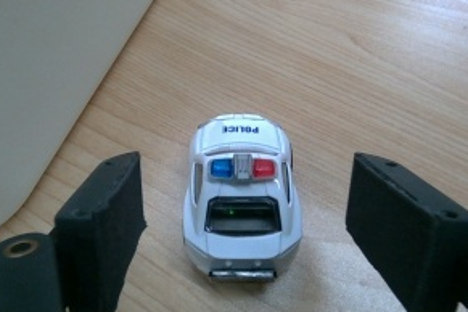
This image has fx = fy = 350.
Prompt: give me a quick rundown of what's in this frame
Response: A white and silver toy police car sits on a light wood-grain surface between two black gripper fingers, with a plain pale grey area at the upper left.

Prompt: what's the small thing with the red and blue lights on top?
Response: A toy police car.

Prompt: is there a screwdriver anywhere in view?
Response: No, no screwdriver in view.

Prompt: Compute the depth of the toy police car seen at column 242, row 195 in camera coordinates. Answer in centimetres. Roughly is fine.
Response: 12 centimeters.

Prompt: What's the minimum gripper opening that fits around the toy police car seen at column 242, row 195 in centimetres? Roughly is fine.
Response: 4 centimeters.

